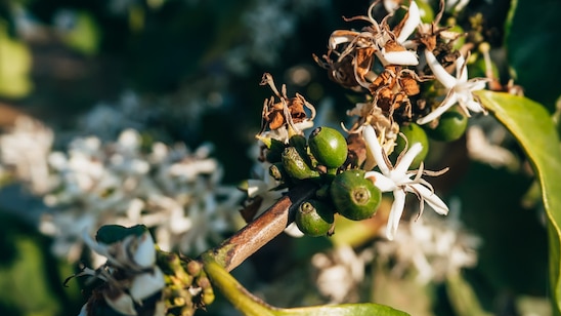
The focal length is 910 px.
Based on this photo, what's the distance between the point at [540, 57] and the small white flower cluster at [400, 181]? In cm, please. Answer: About 7.1cm.
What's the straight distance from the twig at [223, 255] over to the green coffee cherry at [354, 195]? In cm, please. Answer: The distance is about 3.4cm.
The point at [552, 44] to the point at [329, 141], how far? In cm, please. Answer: roughly 9.7cm
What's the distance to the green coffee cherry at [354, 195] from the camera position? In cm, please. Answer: Roughly 21.7cm from the viewpoint.
